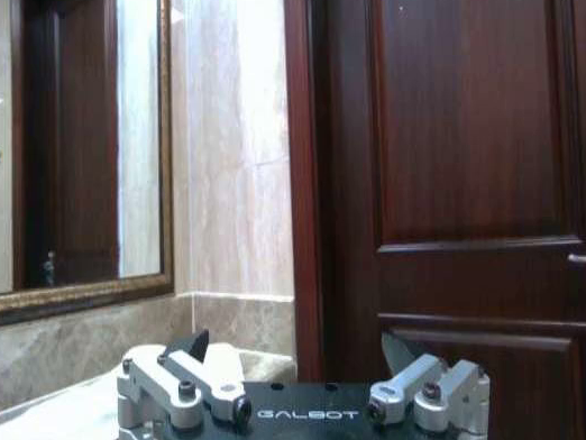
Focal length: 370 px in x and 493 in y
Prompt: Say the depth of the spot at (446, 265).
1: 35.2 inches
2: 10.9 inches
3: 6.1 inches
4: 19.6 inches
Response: 1

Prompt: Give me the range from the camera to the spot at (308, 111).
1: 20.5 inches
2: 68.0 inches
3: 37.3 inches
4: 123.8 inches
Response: 3

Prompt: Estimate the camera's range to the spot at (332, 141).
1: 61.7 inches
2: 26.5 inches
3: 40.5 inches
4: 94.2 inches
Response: 3

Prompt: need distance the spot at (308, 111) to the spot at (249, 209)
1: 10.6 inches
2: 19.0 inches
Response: 1

